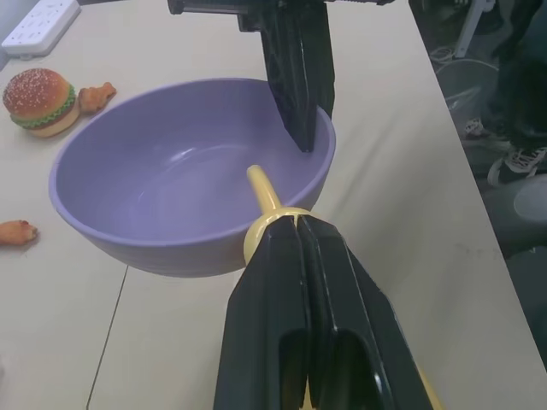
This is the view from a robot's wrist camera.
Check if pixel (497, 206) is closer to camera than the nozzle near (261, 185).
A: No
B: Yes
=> A
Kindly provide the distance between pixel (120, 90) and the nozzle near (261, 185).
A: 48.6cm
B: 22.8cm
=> A
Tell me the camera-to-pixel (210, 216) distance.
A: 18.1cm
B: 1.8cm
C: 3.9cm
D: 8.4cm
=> A
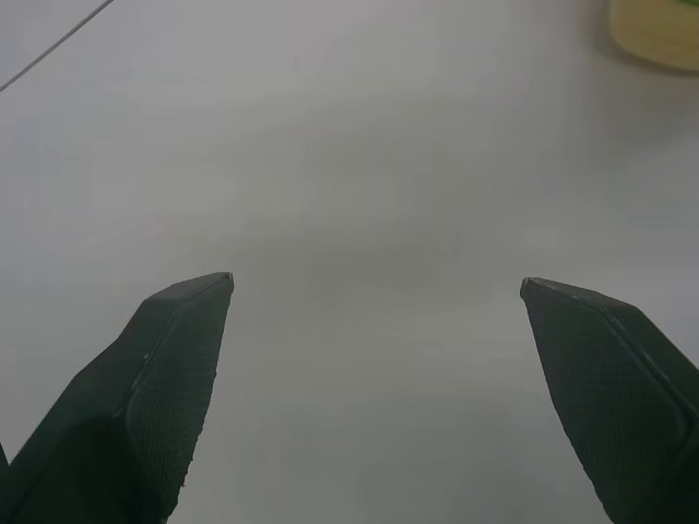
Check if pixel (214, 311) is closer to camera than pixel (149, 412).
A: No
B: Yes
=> A
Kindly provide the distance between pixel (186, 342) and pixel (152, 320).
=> 0.7cm
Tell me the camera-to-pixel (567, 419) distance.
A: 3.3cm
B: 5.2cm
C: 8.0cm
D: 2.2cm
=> C
